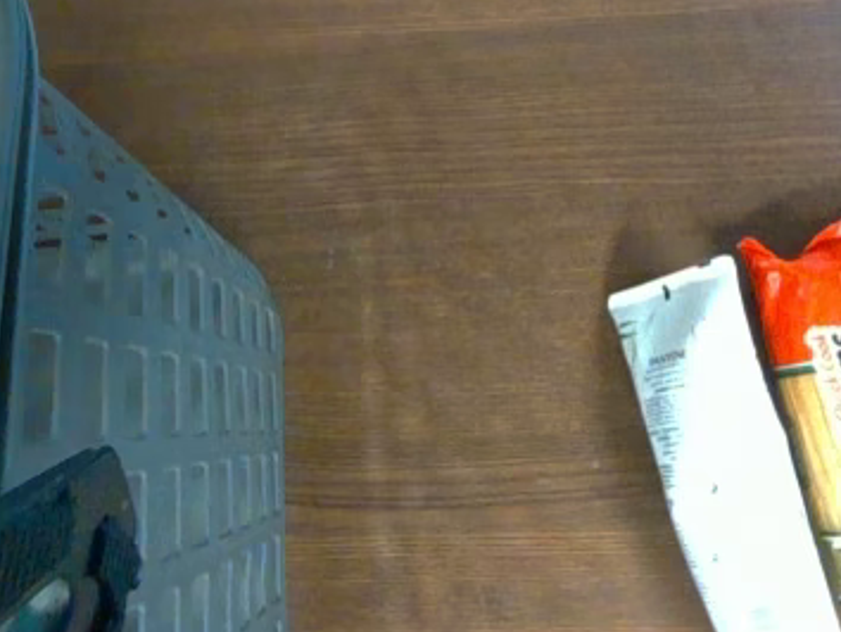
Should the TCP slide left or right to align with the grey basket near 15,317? Left.
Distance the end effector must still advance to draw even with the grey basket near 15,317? 53 mm.
